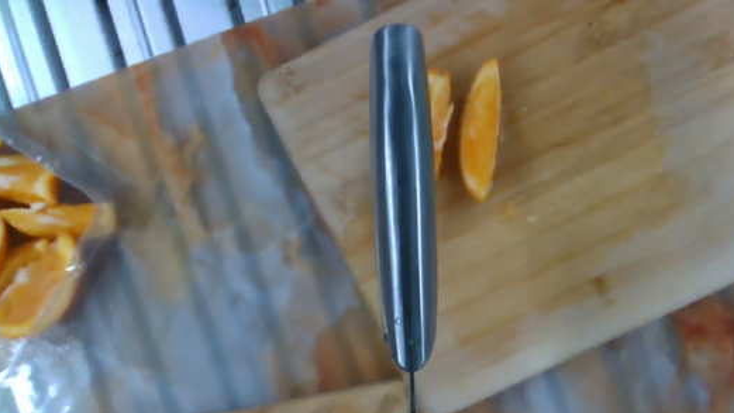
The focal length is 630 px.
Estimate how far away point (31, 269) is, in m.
0.39
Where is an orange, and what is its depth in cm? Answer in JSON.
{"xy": [481, 119], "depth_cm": 36.3}
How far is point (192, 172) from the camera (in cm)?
40.6
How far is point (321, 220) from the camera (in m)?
0.40
